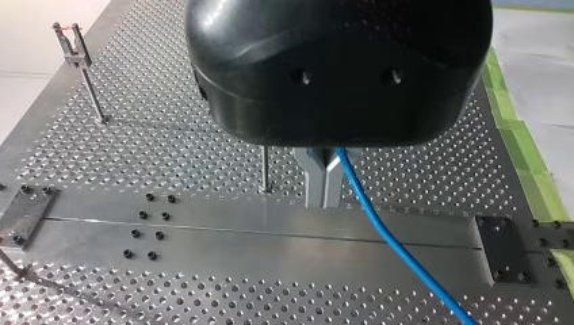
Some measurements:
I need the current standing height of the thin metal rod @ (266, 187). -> 50 millimetres
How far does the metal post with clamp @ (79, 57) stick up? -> 162 millimetres
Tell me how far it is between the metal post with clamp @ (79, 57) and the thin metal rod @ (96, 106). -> 93 millimetres
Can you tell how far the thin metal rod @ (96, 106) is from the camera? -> 656 millimetres
